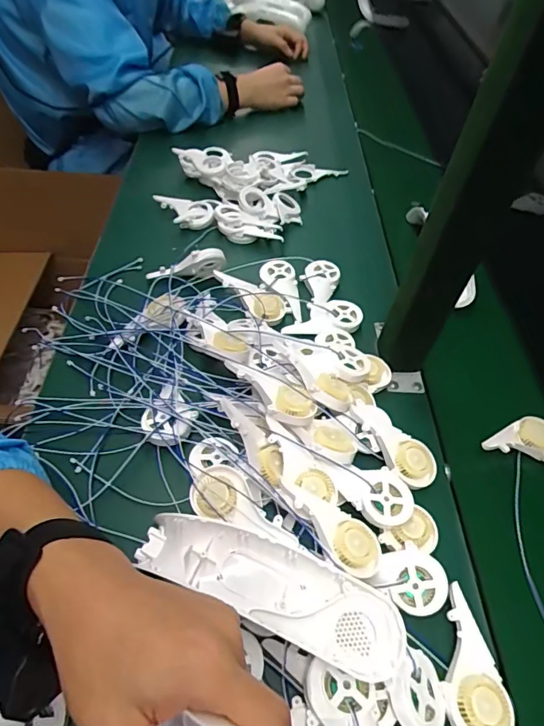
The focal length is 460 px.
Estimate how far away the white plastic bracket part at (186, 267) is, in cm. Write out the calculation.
Endpoints: (146, 274), (226, 261)
Actual span ≈ 9.5 cm
Span in pixels = √((226 - 146)² + (274 - 261)²) = 81 px
Depth = focal length · actual span / span in pixels = 460 · 9.5 / 81 = 54.0 cm
